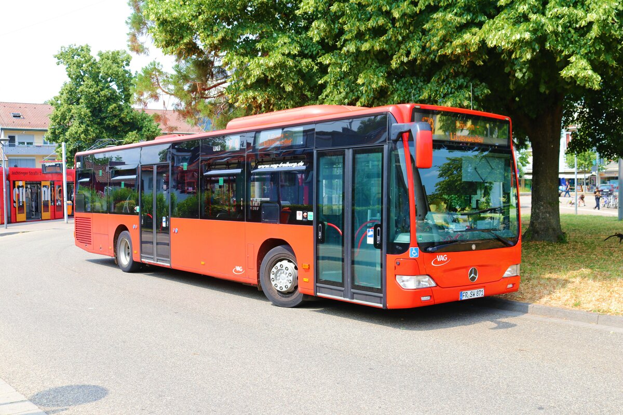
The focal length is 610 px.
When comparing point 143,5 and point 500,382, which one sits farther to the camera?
point 143,5

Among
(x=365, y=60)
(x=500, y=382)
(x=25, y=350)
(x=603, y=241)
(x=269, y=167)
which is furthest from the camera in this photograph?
(x=603, y=241)

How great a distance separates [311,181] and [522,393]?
4.51 metres

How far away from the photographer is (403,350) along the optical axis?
6.75m

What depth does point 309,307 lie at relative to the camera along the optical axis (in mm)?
9469

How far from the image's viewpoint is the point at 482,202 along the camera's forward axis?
8320 millimetres

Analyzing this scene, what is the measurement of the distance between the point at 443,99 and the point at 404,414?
352 inches

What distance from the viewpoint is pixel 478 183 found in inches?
326

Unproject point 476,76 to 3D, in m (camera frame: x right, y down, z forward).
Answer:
(3.58, -2.85, 13.16)

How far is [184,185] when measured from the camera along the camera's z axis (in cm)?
1192

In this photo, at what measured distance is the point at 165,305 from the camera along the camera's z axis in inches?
380

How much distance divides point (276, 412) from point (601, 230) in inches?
759

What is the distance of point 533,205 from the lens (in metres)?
16.3

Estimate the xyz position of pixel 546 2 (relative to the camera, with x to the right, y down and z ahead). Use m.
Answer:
(4.17, -3.64, 10.77)

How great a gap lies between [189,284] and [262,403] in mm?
7488

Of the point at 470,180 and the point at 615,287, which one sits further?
the point at 615,287

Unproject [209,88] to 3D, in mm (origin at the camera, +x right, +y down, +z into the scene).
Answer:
(-3836, -4481, 22781)

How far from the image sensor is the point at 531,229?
53.5 ft

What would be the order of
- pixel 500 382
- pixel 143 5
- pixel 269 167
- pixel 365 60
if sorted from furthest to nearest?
pixel 143 5 → pixel 365 60 → pixel 269 167 → pixel 500 382

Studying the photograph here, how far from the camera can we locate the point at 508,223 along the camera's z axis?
8.60 m

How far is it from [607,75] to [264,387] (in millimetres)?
10156

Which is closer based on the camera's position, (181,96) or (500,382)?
(500,382)

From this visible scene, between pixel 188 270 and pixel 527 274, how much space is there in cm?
640
